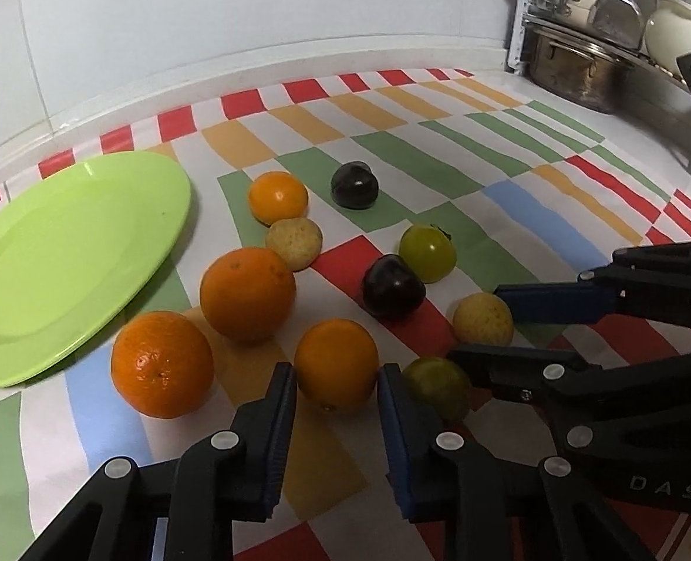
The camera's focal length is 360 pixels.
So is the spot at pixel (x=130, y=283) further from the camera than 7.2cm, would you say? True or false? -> True.
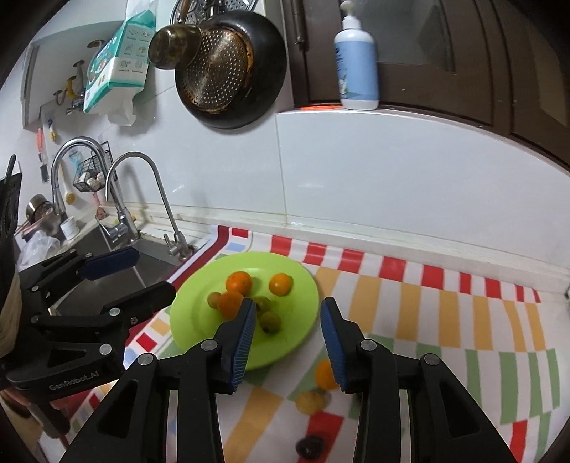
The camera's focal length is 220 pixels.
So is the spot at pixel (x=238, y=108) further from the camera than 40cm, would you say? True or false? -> False.
